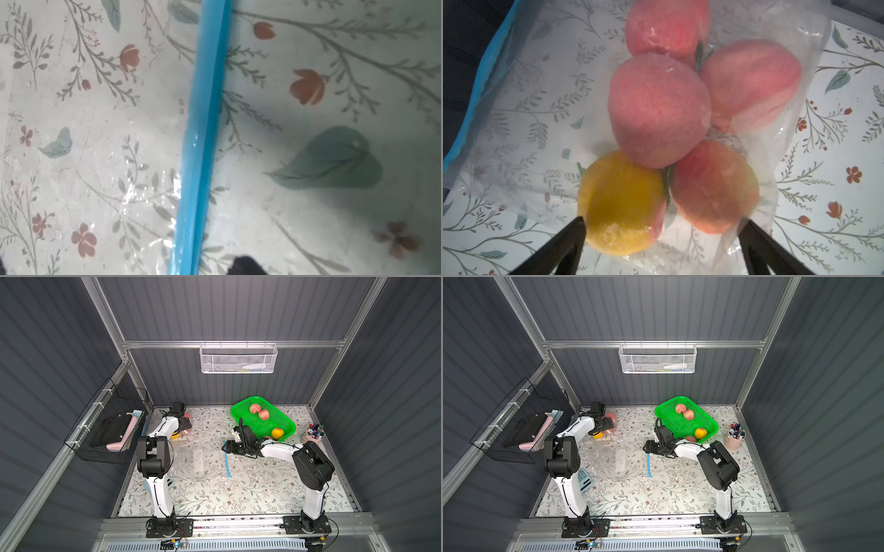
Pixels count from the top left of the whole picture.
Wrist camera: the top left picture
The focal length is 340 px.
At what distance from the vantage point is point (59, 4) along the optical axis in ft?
0.556

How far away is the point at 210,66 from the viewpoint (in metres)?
0.138

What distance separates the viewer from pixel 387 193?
0.420 feet

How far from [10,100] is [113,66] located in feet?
0.283

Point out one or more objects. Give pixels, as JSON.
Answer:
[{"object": "clear zip-top bag", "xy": [71, 98]}]

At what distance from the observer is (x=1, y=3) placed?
0.187 m

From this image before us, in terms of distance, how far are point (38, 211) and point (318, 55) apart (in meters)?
0.166

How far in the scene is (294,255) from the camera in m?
0.140

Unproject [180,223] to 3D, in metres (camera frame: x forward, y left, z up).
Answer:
(0.152, 0.018, -0.033)

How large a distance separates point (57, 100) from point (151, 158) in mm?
66

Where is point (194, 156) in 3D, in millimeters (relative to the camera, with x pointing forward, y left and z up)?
(147, 12, -7)

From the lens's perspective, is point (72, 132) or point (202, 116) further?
point (72, 132)

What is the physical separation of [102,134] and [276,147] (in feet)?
0.274

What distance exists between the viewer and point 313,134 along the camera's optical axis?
13.3 cm

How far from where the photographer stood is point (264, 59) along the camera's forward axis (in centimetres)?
13.6

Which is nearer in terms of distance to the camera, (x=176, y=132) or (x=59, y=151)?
(x=176, y=132)

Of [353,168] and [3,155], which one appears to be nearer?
[353,168]

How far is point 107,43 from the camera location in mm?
160
